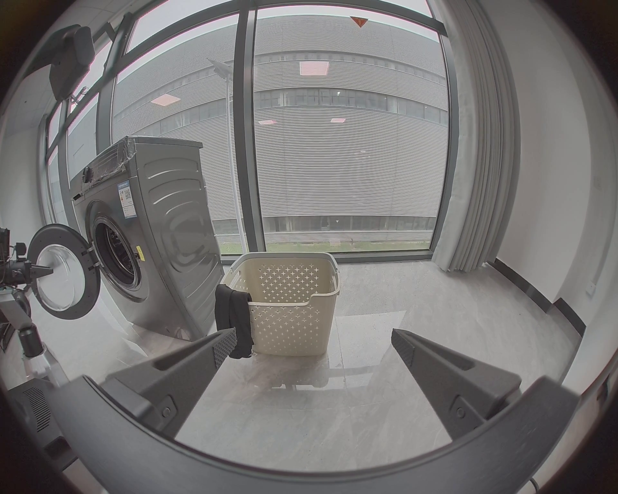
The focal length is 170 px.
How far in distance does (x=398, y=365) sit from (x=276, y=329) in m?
0.51

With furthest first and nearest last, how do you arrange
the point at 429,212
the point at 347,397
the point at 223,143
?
the point at 429,212 > the point at 223,143 > the point at 347,397

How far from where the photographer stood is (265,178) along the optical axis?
1063 millimetres

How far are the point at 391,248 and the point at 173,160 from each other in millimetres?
1491

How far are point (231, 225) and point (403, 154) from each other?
1.35m

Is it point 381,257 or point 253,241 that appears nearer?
point 253,241

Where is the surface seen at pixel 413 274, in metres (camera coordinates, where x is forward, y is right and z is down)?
(1.088, 0.753, 0.202)

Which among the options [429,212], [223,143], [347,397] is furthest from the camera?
[429,212]

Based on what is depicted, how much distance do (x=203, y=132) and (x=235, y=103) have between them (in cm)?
33.0

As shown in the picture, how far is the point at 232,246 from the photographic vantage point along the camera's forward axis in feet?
4.12

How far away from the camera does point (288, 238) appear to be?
126.1cm

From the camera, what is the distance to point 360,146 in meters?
0.98

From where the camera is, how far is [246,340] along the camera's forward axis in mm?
470

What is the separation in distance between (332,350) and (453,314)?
2.328ft

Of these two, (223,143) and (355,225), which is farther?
(355,225)

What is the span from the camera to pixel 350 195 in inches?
44.37

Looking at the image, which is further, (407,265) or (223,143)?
(407,265)

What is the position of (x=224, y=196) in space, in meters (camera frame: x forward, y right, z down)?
(1.073, -0.600, -0.349)

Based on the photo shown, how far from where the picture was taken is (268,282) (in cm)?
72.5

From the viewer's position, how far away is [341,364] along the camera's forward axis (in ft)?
1.84

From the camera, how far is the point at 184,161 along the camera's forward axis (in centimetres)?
52.1

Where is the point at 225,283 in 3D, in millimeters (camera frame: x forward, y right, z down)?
(509, -277, 121)

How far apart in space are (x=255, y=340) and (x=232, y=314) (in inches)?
7.49
